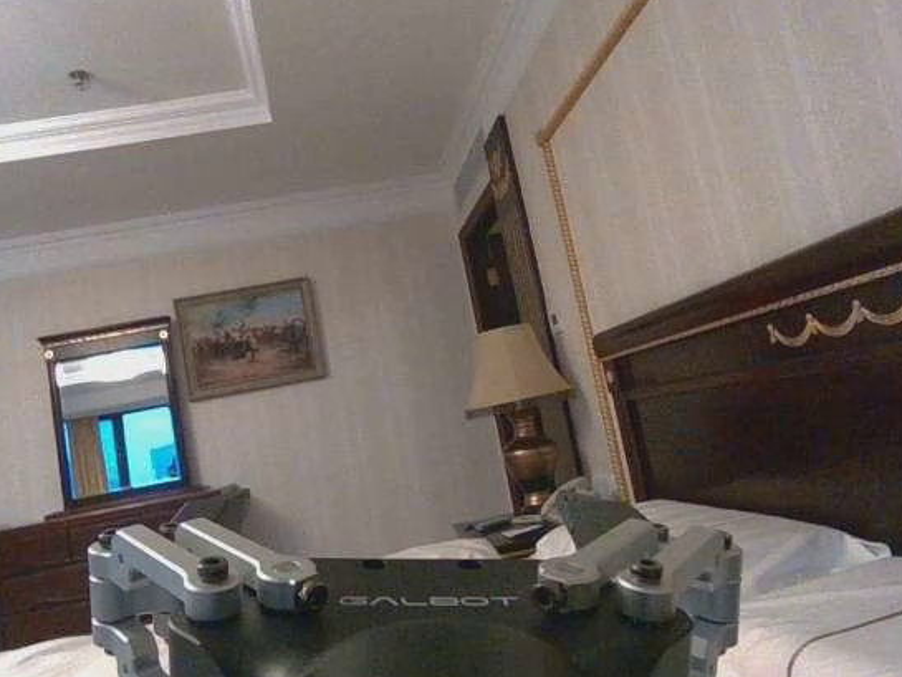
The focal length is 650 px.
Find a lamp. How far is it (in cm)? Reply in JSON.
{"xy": [512, 369], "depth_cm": 239.7}
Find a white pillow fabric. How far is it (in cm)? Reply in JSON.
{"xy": [788, 552], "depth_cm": 114.8}
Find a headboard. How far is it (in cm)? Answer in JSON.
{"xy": [763, 389], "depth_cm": 137.1}
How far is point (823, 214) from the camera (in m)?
1.188
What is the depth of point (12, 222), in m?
3.499
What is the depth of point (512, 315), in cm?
358.5
